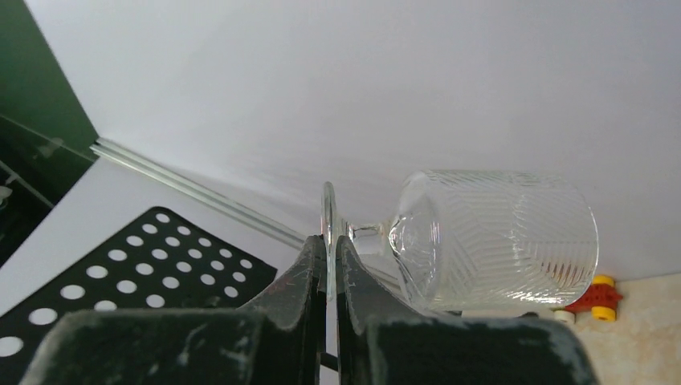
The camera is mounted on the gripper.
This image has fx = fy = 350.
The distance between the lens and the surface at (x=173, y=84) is 509mm.
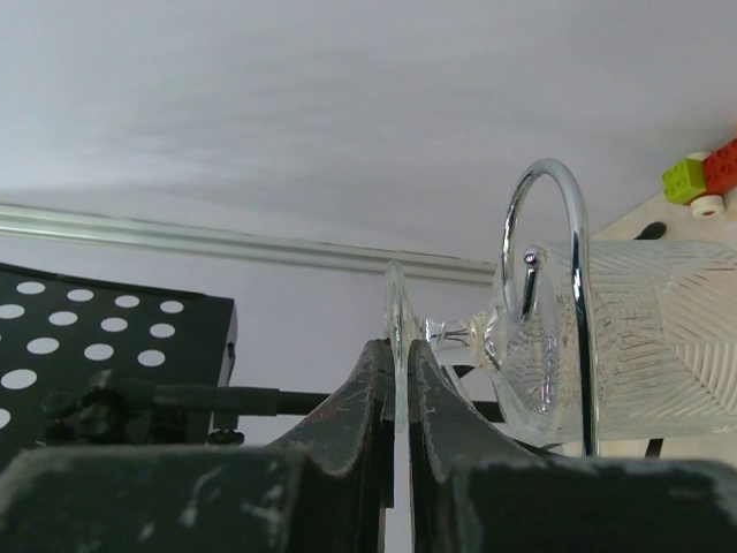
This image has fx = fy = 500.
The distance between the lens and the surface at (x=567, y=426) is 136mm.
